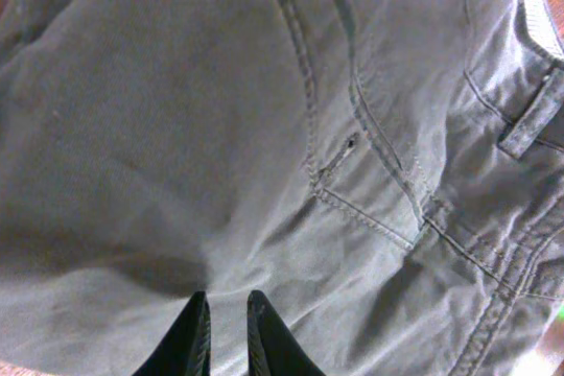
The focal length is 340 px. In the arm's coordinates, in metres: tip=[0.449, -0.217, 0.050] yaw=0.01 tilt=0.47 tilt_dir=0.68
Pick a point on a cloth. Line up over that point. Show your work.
Cloth: pixel (211, 157)
Going straight down, the gripper lands at: (206, 276)
Error right in the picture ~ 0.002 m
Error up in the picture ~ 0.041 m
Picture right, in the arm's axes = (cos(yaw), sin(yaw)) = (cos(0.01), sin(0.01)) = (1.000, 0.010)
Picture up, in the arm's axes = (-sin(yaw), cos(yaw)) = (-0.010, 1.000)
Move = error right * picture right + error up * picture up = 0.002 * (1.000, 0.010) + 0.041 * (-0.010, 1.000) = (0.002, 0.041) m
New position = tip + move = (0.449, -0.217) + (0.002, 0.041) = (0.451, -0.176) m
Length of the move = sqrt(0.002**2 + 0.041**2) = 0.041 m
Lined up already (within 0.02 m)? 0.041 >= 0.02, so no
